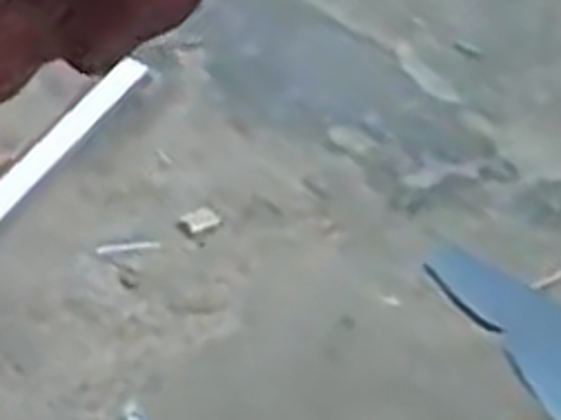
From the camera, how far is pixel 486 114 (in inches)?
69.08

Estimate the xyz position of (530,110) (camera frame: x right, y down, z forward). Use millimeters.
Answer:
(282, -115, 1785)

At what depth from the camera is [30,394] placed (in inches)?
50.38

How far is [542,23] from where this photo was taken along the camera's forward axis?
1.943 metres

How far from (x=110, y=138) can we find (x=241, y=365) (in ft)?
1.097

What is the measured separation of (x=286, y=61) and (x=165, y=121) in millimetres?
213

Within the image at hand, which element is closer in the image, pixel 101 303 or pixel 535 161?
pixel 101 303

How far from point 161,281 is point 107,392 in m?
0.156

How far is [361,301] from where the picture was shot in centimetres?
143.9

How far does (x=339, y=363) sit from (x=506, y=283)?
21.7 centimetres

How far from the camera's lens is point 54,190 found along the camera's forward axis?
1502 mm

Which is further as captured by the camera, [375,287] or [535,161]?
[535,161]

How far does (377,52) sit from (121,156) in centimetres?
40.8

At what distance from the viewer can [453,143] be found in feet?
5.506

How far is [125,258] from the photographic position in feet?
4.705

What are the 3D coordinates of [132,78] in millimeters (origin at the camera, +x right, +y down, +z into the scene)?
(-157, -140, 1607)

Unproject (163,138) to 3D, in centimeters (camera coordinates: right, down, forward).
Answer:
(-12.2, -7.4, 158.0)

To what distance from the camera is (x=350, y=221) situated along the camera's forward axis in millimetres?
1531

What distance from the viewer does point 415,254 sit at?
150.7 centimetres

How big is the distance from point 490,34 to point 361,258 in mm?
525
